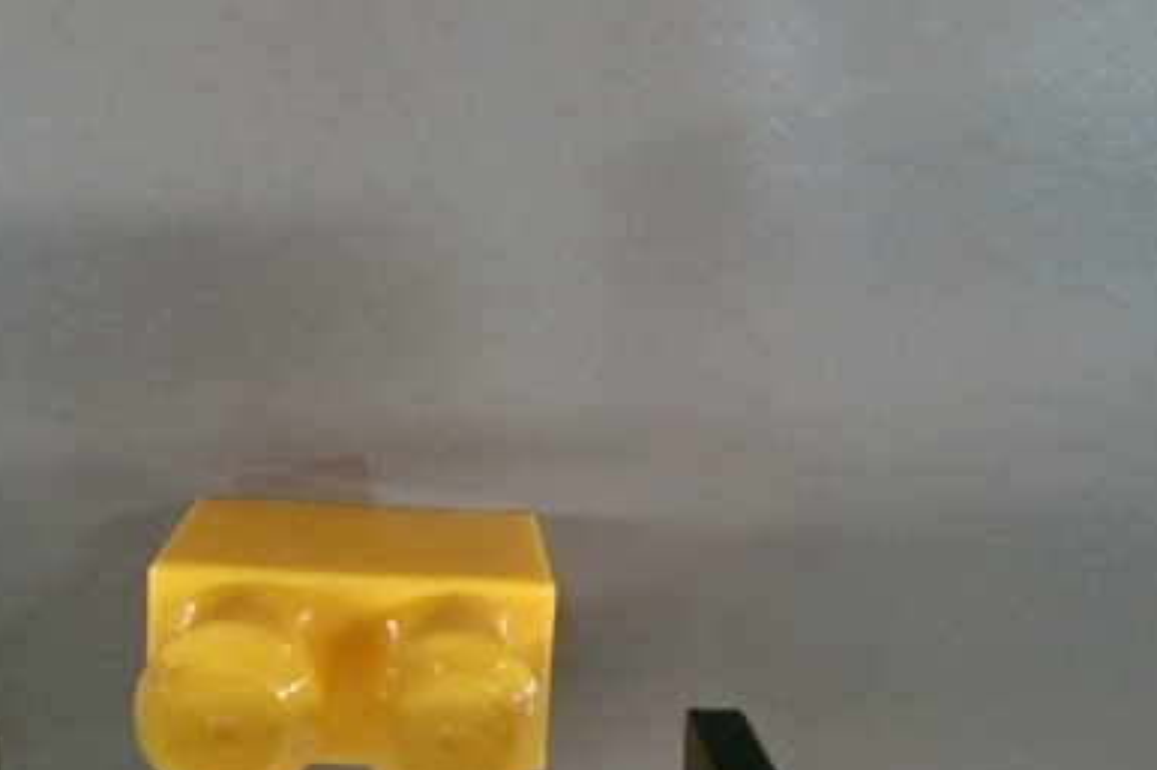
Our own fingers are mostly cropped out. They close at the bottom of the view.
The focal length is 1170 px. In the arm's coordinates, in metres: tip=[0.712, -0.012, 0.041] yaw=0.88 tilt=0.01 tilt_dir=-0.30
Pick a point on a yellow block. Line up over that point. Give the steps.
Yellow block: pixel (352, 648)
Spot straight below the gripper: (350, 705)
Error right in the picture ≈ 0.001 m
Error up in the picture ≈ 0.007 m
Picture right, in the arm's axes = (cos(yaw), sin(yaw)) = (cos(0.88), sin(0.88)) = (0.637, 0.771)
Picture up, in the arm's axes = (-sin(yaw), cos(yaw)) = (-0.771, 0.637)
Move = error right * picture right + error up * picture up = 0.001 * (0.637, 0.771) + 0.007 * (-0.771, 0.637) = (-0.005, 0.005) m
New position = tip + move = (0.712, -0.012) + (-0.005, 0.005) = (0.707, -0.007) m
Distance to move = sqrt((-0.005)^2 + 0.005^2) = 0.007 m
Lined up before the move (within 0.02 m)? 0.007 < 0.02, so yes
